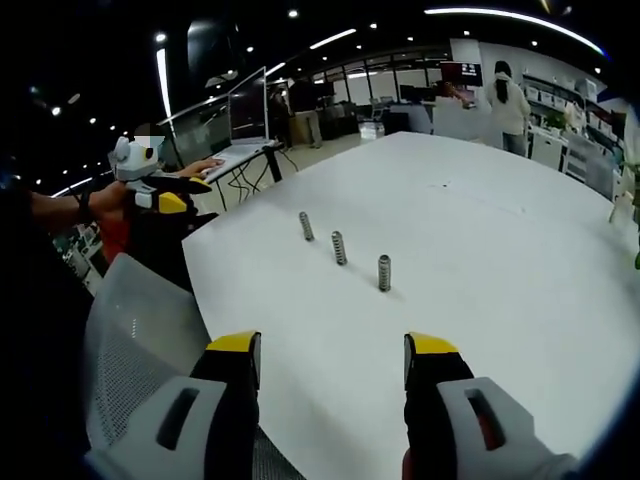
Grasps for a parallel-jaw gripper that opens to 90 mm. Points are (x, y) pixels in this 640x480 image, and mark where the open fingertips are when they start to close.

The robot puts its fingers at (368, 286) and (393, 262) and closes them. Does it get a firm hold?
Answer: Yes

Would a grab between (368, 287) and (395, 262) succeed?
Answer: Yes

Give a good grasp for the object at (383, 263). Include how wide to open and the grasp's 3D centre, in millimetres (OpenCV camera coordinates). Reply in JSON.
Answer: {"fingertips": [[374, 283], [392, 268]], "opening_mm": 33, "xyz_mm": [71, 39, 259]}

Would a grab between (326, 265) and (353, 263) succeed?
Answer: No

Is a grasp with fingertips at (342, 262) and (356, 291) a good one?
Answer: No

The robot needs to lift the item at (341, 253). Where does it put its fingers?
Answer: [[326, 255], [352, 244]]

